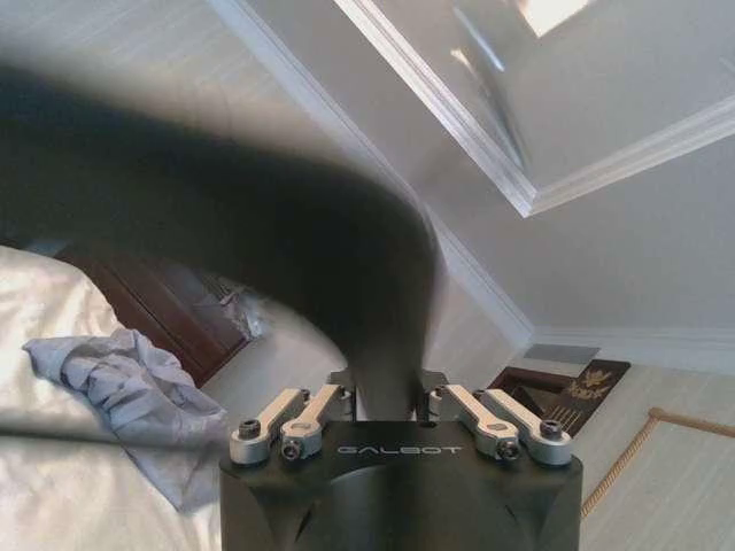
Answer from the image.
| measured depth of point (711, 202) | 176 centimetres |
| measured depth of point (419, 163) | 312 centimetres |
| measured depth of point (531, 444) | 12 centimetres |
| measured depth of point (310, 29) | 292 centimetres |
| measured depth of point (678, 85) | 165 centimetres |
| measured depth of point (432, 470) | 11 centimetres |
